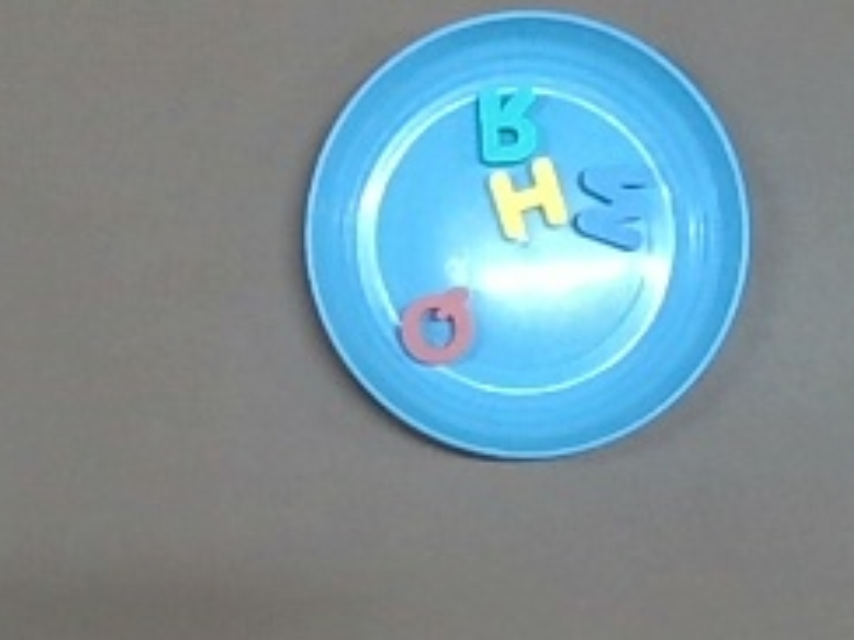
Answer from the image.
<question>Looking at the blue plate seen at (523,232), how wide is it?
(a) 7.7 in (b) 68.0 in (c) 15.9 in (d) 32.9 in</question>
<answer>(a) 7.7 in</answer>
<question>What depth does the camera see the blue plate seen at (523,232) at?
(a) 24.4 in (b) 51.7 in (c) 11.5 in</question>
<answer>(a) 24.4 in</answer>
